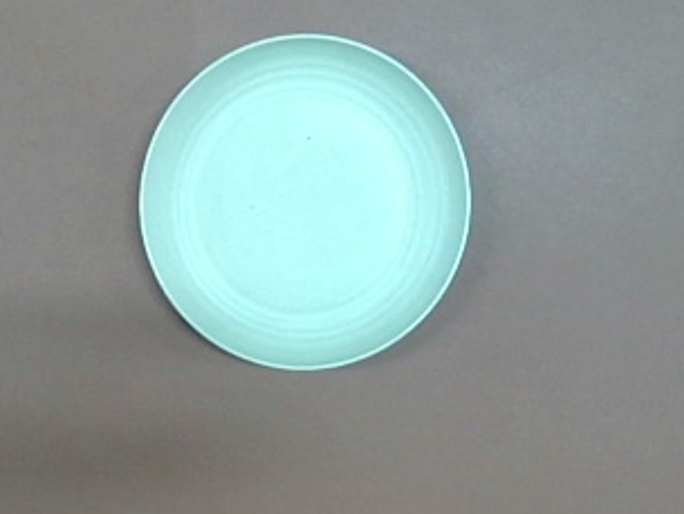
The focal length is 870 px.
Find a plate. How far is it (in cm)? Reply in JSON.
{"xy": [303, 173], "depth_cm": 60.2}
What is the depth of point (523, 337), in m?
0.620
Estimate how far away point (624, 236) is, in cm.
60.5
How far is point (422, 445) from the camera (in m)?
0.636
